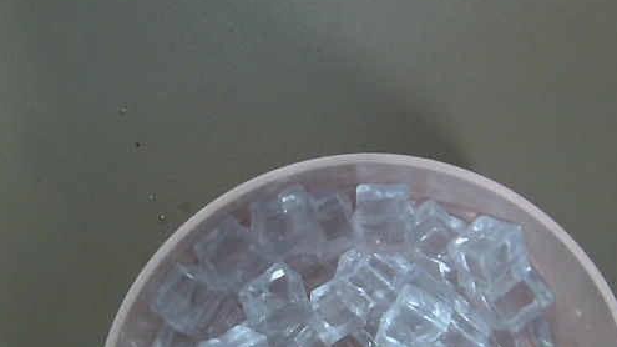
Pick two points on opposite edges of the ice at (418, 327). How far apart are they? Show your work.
Actual size ≈ 2.3 cm
Endpoints: (388, 309), (437, 339)
Size in the image = √((437 − 388)² + (339 − 309)²) = 57 px
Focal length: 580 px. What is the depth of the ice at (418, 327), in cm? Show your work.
Depth = focal length × actual size ÷ size in the image = 580 × 2.3 ÷ 57 = 23.4 cm
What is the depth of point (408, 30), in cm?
28.9
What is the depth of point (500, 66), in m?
0.290
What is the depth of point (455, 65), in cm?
29.1
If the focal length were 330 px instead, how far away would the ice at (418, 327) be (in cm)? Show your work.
Depth = focal length × actual size ÷ size in the image = 330 × 2.3 ÷ 57 = 13.3 cm
